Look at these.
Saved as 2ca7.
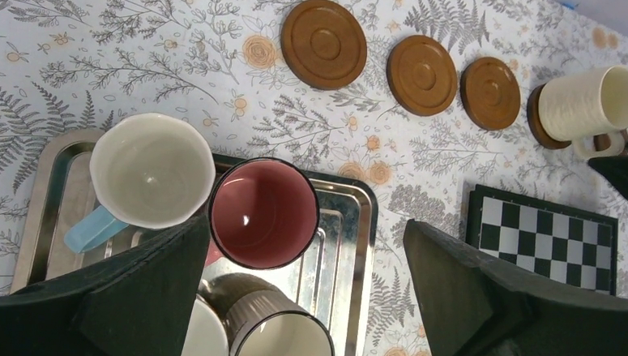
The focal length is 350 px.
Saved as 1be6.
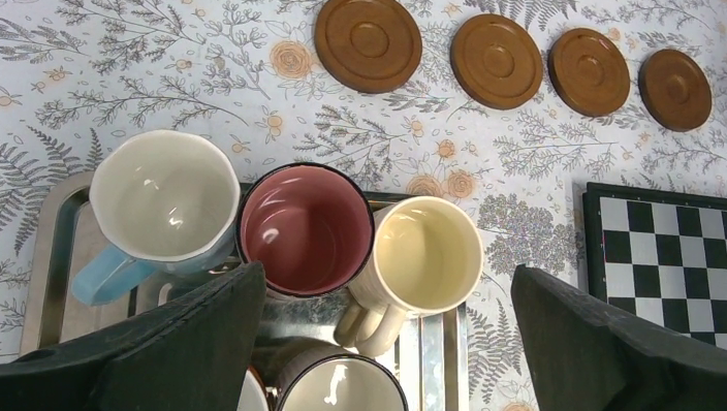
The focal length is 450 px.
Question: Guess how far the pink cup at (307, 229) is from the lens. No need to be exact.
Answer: 40 cm

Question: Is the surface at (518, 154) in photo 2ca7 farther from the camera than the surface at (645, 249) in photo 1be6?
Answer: yep

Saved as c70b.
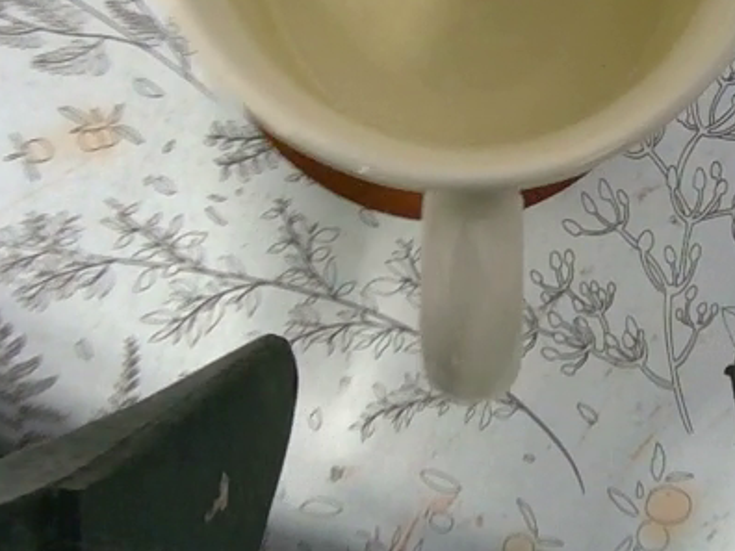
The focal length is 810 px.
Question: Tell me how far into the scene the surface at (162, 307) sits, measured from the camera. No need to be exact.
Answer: 21 cm

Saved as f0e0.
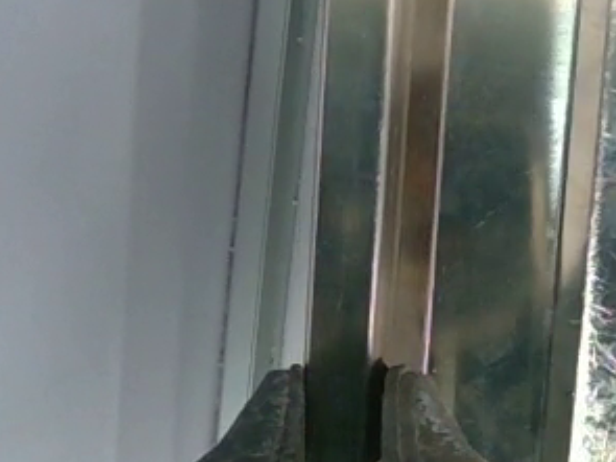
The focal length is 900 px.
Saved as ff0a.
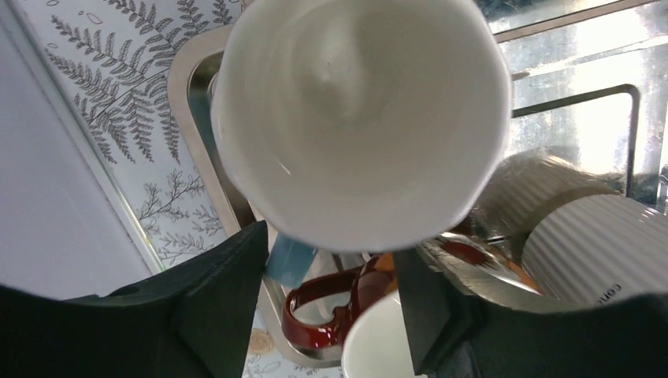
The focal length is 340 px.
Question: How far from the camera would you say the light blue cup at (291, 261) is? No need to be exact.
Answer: 13 cm

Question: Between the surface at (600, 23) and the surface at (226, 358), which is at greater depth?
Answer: the surface at (600, 23)

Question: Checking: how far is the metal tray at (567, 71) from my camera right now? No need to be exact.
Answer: 19 cm

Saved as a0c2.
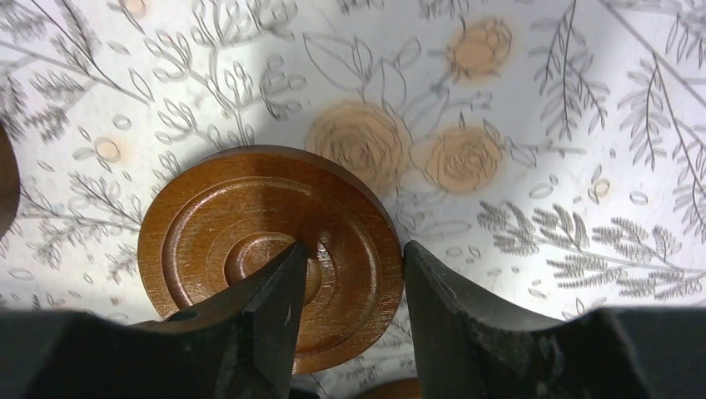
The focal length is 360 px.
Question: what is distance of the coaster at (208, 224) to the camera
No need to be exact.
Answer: 14 cm

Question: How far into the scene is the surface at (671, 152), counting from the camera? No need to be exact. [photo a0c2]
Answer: 13 cm

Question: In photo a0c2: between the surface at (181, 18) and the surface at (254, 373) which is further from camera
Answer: the surface at (181, 18)

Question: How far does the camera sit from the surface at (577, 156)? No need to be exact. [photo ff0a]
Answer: 21 cm

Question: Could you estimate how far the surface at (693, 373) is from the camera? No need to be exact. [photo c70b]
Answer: 20 cm

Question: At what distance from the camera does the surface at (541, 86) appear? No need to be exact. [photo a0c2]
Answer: 13 cm

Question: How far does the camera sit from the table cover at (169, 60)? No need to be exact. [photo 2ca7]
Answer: 36 cm

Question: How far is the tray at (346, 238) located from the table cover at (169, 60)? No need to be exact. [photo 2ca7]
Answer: 28 cm

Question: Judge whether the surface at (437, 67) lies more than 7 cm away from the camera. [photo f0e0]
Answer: yep

